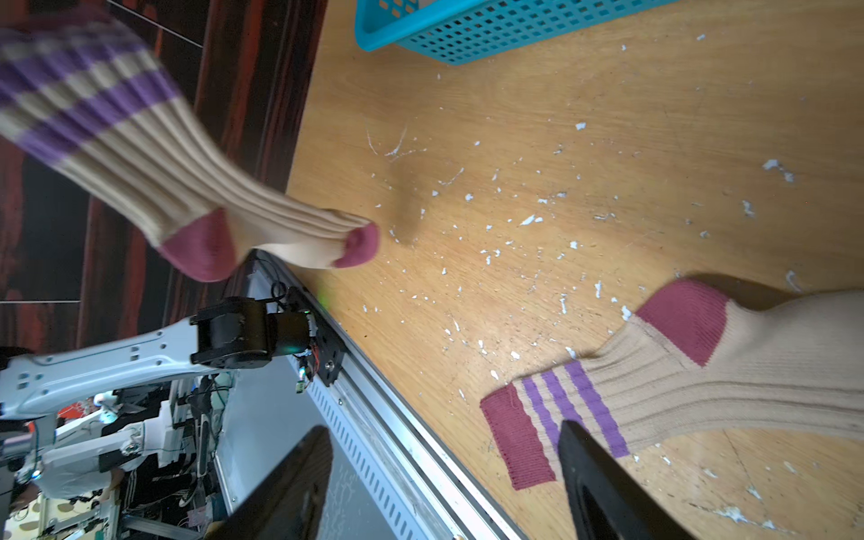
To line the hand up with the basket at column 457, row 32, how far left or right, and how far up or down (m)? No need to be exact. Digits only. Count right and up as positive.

0.02, 0.14

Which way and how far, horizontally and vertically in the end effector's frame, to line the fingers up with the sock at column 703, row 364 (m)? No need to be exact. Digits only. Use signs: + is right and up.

0.17, -0.04

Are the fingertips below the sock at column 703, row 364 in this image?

yes

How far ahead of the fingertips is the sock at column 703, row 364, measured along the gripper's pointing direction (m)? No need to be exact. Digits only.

0.08

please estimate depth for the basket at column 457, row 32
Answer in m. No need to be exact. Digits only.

0.26

